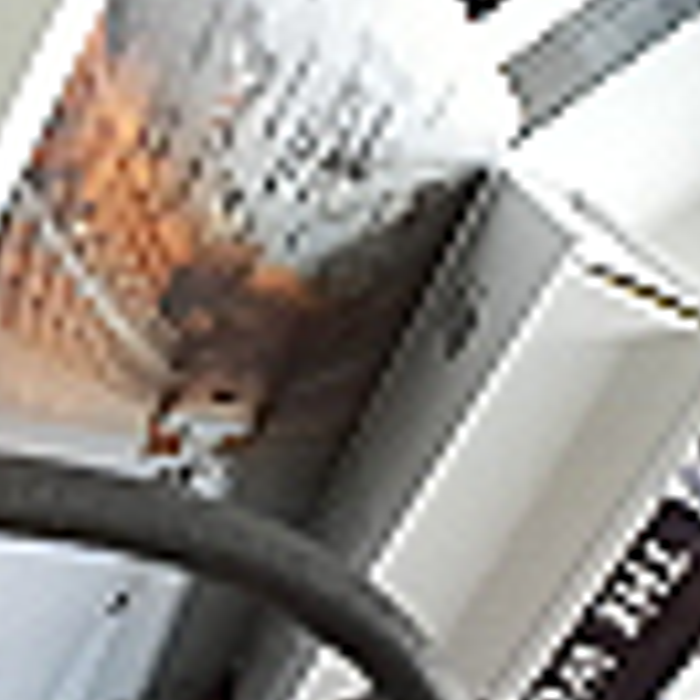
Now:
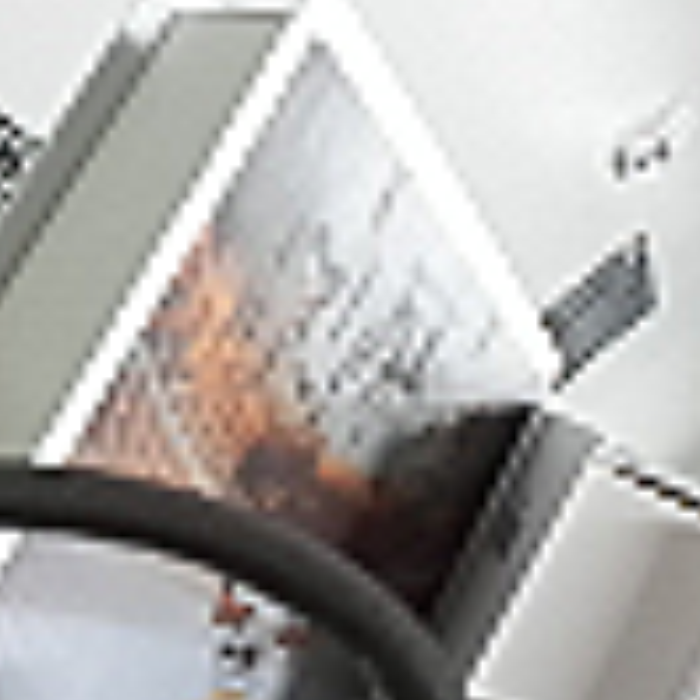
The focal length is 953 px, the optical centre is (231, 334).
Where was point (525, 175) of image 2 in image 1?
out of view
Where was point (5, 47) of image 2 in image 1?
out of view
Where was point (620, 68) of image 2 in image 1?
out of view
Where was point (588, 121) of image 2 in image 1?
out of view
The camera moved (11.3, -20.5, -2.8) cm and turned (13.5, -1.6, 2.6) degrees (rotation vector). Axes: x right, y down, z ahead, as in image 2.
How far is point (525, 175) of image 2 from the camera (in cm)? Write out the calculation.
In image 1: out of view, so can't triangulate
Estimated depth ≈ 128.3 cm
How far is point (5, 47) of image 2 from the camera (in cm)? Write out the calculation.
In image 1: out of view, so can't triangulate
Estimated depth ≈ 70.1 cm
